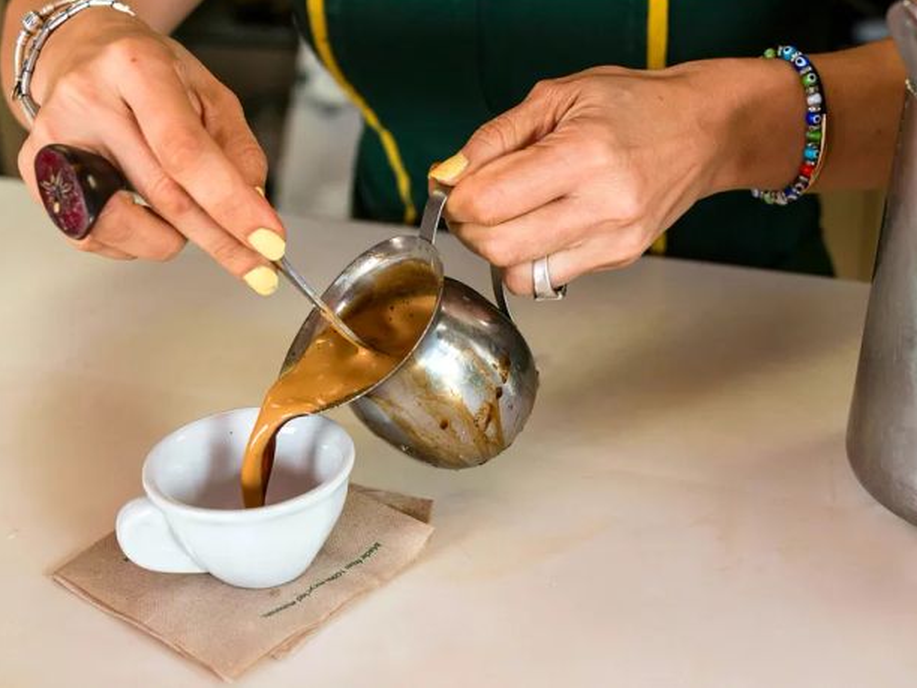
### Could you tell me the width of the small metal pitcher located at (445,361)?
A: 4.6 cm
B: 6.9 cm
B

### What's the minimum gripper opening that fits around the white espresso cup located at (215,504)?
A: 8.0 cm
B: 16.0 cm
C: 4.0 cm
D: 2.0 cm
A

### Which is closest to the camera between the silver bangle bracelet located at (39,36) and the small metal pitcher located at (445,361)?
A: the silver bangle bracelet
B: the small metal pitcher
B

### the depth at the beaded bracelet located at (809,128)?
A: 37.7 cm
B: 75.4 cm
B

